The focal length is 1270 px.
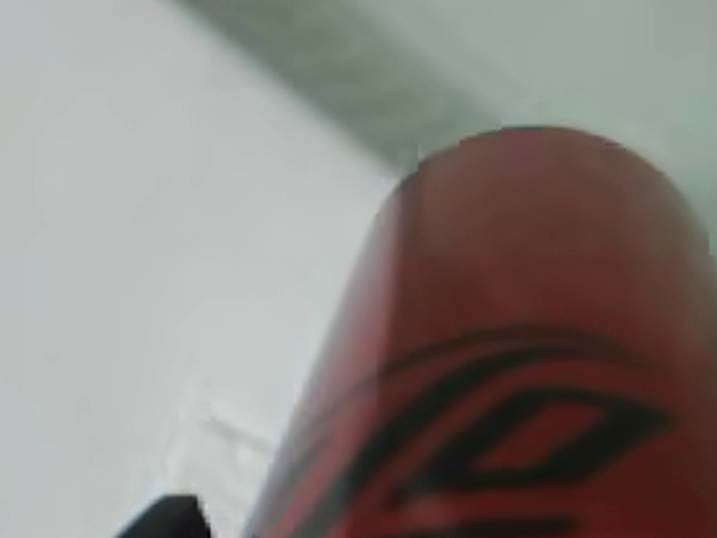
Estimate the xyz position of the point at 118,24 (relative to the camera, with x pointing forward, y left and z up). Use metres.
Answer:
(0.349, 0.061, 0.063)

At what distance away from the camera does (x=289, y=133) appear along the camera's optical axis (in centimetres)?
34.1

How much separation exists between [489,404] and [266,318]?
0.823ft

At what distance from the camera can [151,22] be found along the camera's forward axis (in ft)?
1.139

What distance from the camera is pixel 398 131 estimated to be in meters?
0.334

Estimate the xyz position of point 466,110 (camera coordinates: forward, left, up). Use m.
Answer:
(0.330, -0.028, 0.041)

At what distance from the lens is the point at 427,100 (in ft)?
1.088

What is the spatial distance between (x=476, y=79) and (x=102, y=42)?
99 mm

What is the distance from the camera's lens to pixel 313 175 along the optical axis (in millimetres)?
341

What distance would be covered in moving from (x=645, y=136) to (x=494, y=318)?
0.722 feet

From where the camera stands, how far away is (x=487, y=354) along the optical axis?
10.6cm

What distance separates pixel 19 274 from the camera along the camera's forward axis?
0.361 metres

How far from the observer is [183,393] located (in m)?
0.354

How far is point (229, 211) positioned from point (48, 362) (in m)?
0.066

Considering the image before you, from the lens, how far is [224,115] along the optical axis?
345mm

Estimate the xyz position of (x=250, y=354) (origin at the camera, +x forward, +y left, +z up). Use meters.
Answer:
(0.348, 0.028, -0.023)
